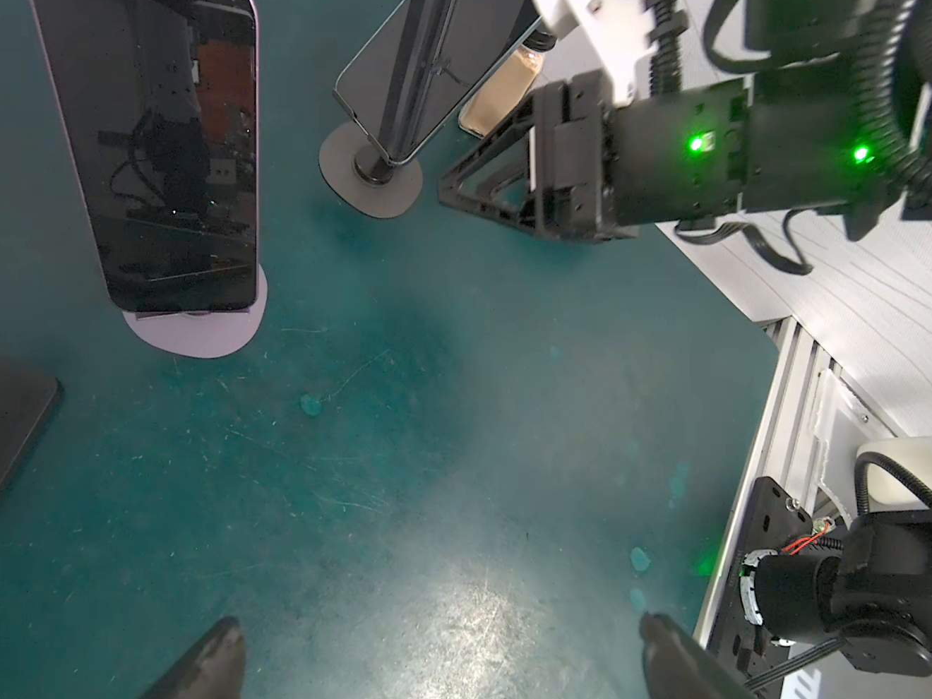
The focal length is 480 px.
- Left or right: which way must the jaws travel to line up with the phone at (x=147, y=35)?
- Left.
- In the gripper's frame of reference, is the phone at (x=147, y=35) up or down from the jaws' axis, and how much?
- Up: 0.114 metres.
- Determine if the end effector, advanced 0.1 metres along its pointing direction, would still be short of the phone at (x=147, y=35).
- Yes
